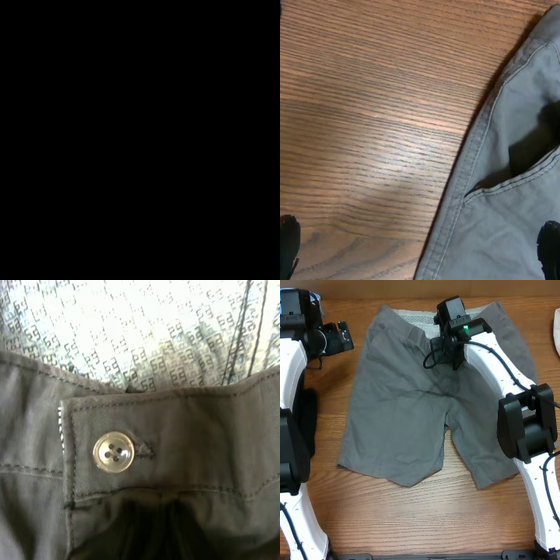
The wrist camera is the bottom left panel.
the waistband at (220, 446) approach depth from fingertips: 1.2 cm
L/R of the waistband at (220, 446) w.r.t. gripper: right
